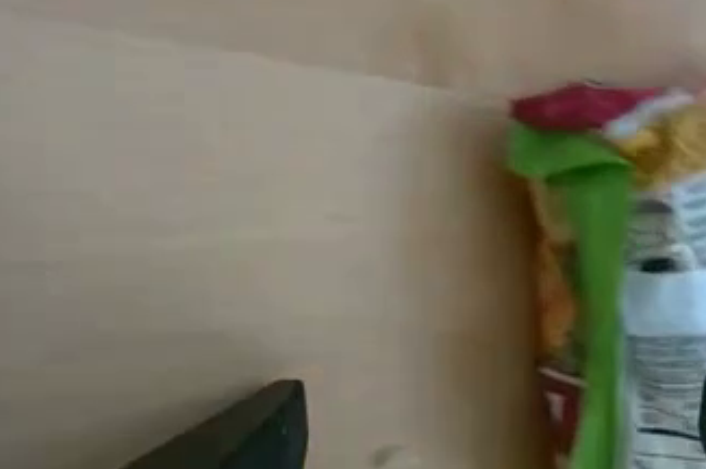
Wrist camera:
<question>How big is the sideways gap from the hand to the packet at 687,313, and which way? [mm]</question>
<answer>Right by 34 mm.</answer>
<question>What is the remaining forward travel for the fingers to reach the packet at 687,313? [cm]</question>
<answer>About 1.7 cm.</answer>
